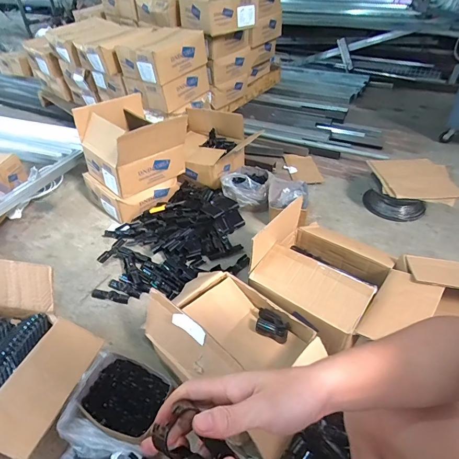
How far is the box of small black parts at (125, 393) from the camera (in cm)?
80.4
